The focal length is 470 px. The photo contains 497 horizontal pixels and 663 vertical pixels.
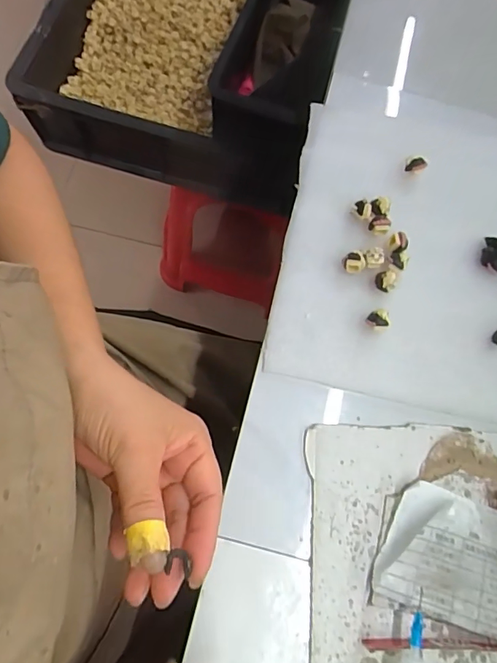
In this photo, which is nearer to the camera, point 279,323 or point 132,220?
point 279,323

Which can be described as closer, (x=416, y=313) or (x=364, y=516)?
(x=364, y=516)

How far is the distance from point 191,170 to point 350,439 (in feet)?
1.66

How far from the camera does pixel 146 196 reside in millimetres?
1118

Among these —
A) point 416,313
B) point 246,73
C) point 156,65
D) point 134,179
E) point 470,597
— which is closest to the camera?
point 470,597

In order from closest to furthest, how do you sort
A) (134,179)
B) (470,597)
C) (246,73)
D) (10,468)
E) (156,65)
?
(10,468) → (470,597) → (246,73) → (156,65) → (134,179)

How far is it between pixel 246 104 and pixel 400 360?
333 mm

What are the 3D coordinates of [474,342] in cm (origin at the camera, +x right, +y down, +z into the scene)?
(17.0, 0.9, 35.1)

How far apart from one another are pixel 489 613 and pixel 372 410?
138mm

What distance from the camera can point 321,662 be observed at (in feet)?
0.90

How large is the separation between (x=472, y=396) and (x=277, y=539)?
0.17 meters

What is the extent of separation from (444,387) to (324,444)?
0.10m

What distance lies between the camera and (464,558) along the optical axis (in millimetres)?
296

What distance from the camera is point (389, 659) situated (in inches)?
10.90

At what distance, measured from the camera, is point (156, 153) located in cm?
66.6

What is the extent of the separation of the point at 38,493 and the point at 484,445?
28.3 cm

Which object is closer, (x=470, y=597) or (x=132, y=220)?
(x=470, y=597)

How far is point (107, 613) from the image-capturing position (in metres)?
0.32

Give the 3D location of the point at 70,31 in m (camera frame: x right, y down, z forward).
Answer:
(-0.281, -0.474, 0.736)

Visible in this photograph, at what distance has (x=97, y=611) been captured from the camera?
0.30 metres

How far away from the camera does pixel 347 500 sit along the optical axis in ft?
1.00

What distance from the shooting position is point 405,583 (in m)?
0.28

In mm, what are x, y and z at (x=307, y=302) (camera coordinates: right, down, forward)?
(44, -21, 346)
